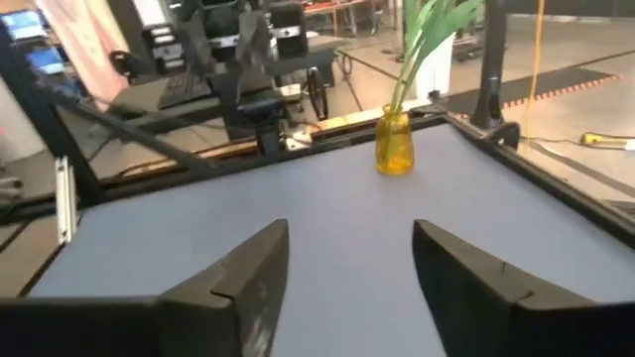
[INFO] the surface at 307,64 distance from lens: 101.9 cm
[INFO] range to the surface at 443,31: 41.1 cm
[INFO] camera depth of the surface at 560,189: 42.4 cm
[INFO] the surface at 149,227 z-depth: 52.6 cm
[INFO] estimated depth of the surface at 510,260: 35.3 cm
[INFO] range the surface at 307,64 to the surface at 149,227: 70.5 cm
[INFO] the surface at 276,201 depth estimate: 53.1 cm
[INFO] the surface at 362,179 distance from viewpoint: 54.7 cm
